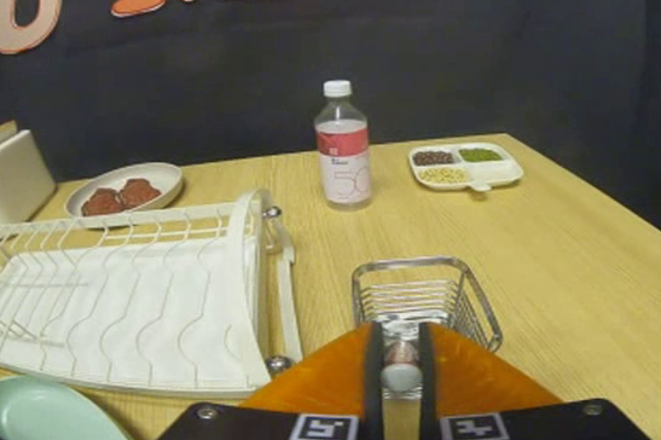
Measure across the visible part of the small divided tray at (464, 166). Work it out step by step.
Real size ≈ 16.4 cm
Opposite edges: (410, 166), (521, 166)
Size in pixels = 521 − 410 = 111 px
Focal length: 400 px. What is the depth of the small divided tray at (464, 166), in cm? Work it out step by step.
Distance from the camera = focal length × real size / size in pixels = 400 × 16.4 / 111 = 59.1 cm
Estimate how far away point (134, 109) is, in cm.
61.9
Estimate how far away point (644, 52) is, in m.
0.73
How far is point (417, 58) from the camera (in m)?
0.68
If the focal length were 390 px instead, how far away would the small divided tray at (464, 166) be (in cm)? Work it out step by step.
Distance from the camera = focal length × real size / size in pixels = 390 × 16.4 / 111 = 57.6 cm
